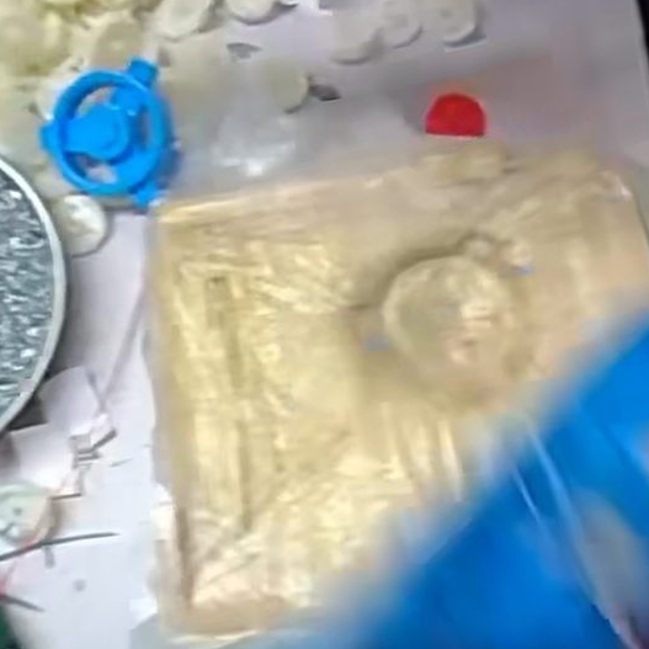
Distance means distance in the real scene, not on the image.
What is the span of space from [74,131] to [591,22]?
0.218m

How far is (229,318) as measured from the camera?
343mm

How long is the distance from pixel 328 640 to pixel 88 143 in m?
0.199

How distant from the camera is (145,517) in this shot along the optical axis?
13.85 inches

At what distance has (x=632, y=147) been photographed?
1.230ft

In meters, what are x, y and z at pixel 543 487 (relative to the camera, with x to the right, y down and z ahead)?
(0.051, 0.037, 0.238)

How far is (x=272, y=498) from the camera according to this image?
325mm

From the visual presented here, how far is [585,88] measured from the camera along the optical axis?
0.393 meters

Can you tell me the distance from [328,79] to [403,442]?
6.14 inches

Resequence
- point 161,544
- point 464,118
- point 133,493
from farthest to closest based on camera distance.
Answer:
point 464,118 > point 133,493 > point 161,544

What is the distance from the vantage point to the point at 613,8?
1.311ft

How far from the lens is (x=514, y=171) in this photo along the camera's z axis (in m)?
0.345

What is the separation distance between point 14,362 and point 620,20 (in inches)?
11.03

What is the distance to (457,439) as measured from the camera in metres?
0.329

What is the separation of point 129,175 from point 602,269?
176mm

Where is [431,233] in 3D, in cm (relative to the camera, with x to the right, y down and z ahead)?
(3.9, -3.3, 35.2)

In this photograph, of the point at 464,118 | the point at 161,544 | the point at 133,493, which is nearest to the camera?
the point at 161,544

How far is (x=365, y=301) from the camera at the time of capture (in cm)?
35.0

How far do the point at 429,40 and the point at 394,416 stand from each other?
16.5 cm

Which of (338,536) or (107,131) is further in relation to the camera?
(107,131)

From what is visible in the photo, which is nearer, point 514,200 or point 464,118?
point 514,200

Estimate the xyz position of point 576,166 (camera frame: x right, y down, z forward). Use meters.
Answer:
(0.091, -0.057, 0.351)

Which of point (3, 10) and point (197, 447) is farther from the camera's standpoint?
point (3, 10)
